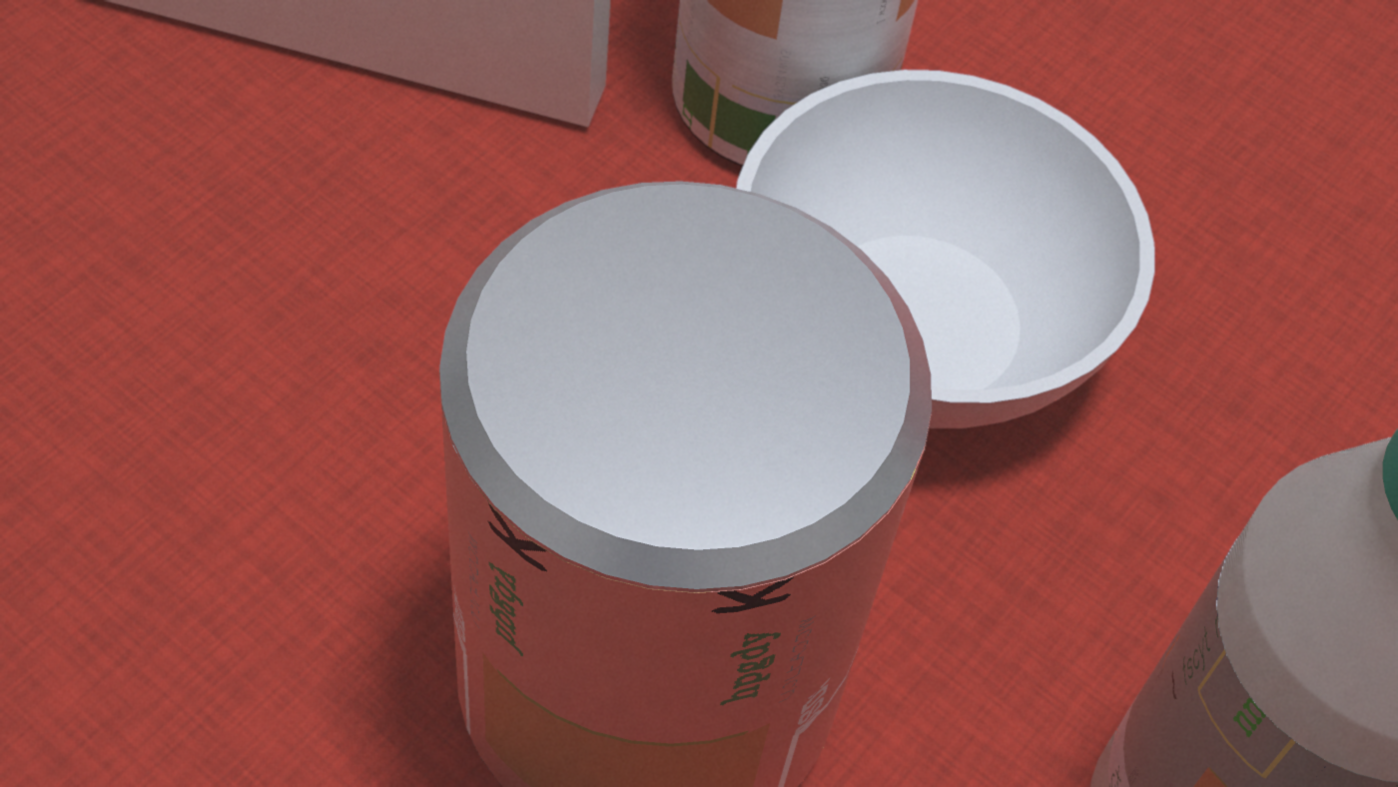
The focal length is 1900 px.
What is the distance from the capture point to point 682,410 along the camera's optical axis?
0.907ft

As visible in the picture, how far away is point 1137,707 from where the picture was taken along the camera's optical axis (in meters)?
0.340

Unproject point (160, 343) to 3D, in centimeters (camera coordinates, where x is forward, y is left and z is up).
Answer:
(40.8, 11.6, 1.1)

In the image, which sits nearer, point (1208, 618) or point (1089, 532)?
point (1208, 618)

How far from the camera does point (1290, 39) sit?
1.599 feet

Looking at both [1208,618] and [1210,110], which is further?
[1210,110]

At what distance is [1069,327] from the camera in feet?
1.356

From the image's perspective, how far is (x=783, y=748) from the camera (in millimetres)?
328

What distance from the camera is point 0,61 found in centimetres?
44.9

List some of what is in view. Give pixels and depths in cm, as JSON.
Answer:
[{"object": "can", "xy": [671, 485], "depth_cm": 26.9}]

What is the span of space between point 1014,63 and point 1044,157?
60 mm

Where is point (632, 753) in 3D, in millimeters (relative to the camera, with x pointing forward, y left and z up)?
(312, 11, -59)

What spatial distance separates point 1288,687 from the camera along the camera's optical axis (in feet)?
0.921

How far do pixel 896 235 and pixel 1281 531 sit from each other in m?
0.168

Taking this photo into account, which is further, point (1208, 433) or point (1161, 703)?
point (1208, 433)

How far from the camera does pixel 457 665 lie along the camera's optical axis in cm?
34.8

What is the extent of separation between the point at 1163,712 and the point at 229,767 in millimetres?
171

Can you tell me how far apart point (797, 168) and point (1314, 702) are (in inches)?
7.23
